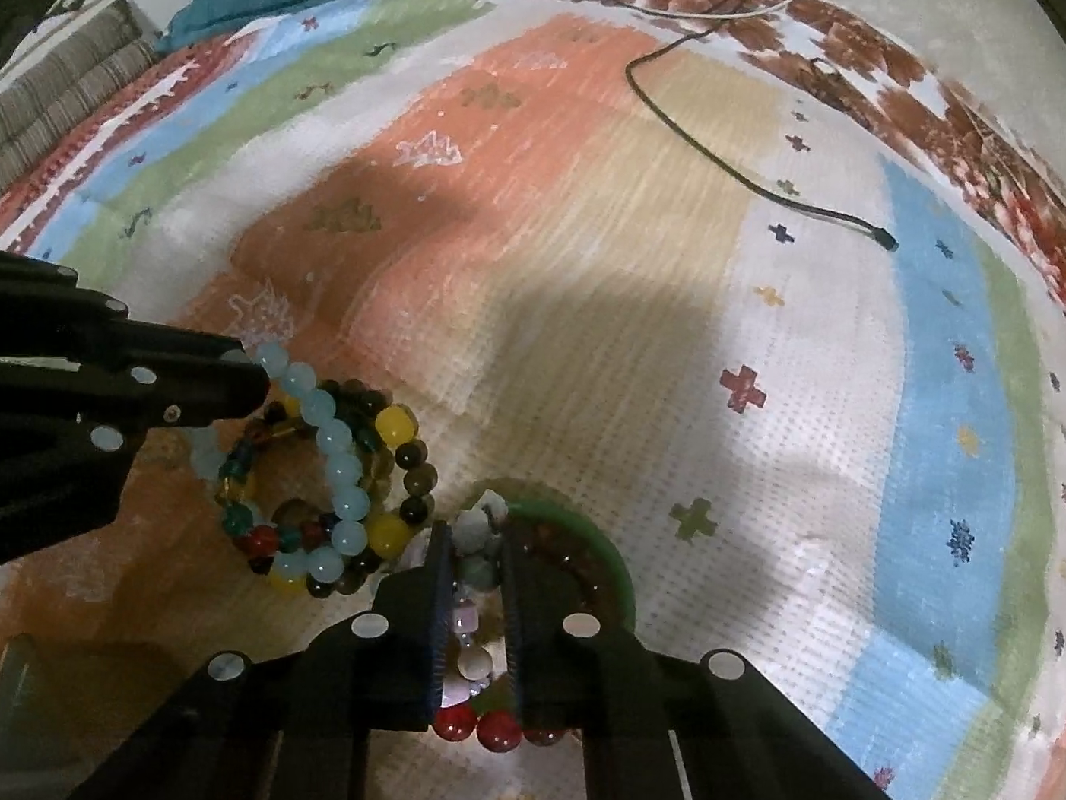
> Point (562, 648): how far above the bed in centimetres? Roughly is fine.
It's 6 centimeters up.
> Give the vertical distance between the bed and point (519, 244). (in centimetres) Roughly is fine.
It's 0 centimeters up.
